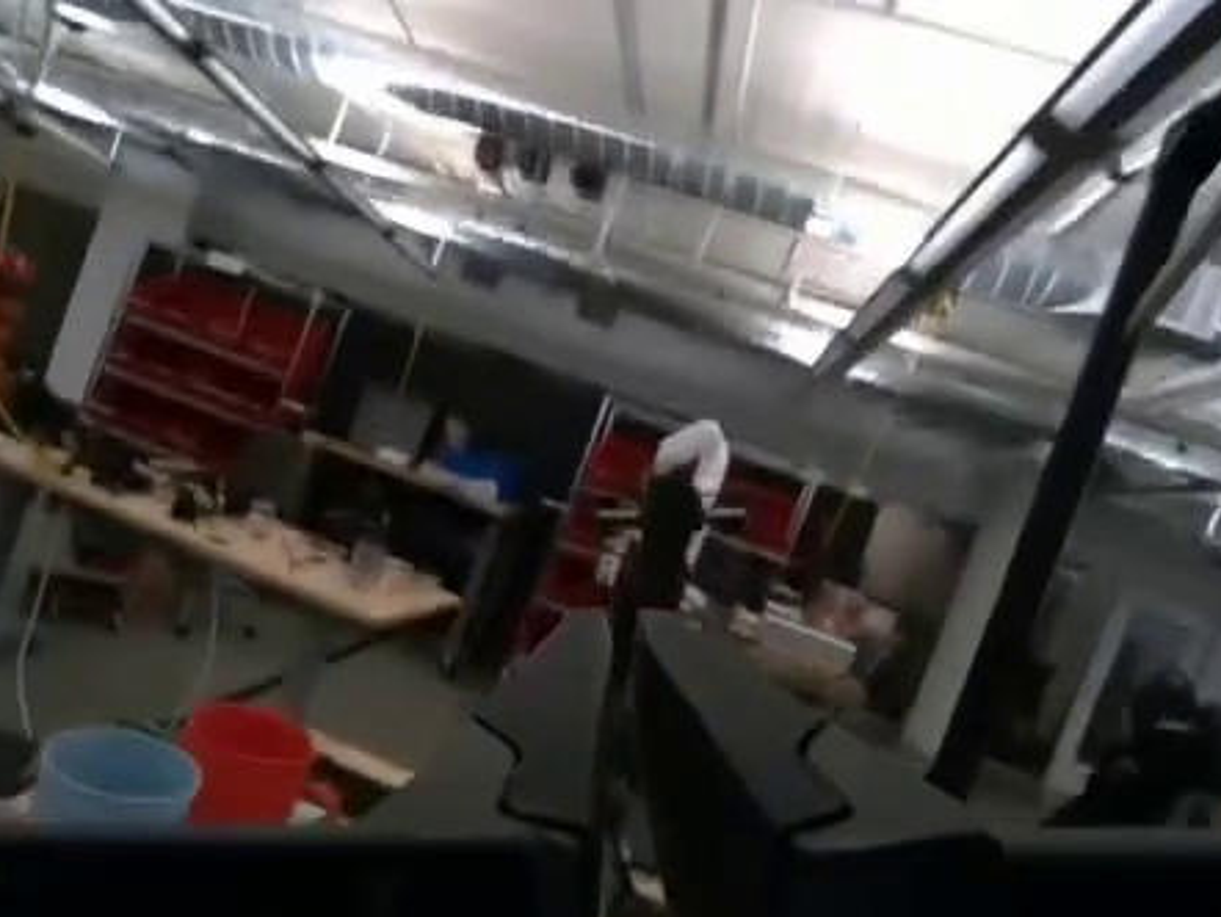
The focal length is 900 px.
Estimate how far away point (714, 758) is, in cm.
7.5
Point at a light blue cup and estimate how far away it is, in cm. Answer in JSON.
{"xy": [139, 763], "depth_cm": 49.1}
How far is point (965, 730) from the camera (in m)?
0.97
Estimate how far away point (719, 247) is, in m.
4.77
